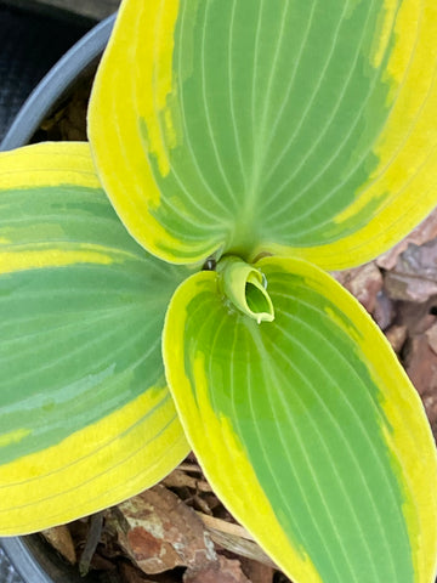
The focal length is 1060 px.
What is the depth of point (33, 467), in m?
0.318
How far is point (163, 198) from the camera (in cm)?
30.7
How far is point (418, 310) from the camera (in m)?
0.470
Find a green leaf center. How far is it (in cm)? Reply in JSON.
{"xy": [245, 288], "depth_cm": 32.6}
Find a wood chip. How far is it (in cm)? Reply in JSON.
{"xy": [162, 532], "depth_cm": 40.9}
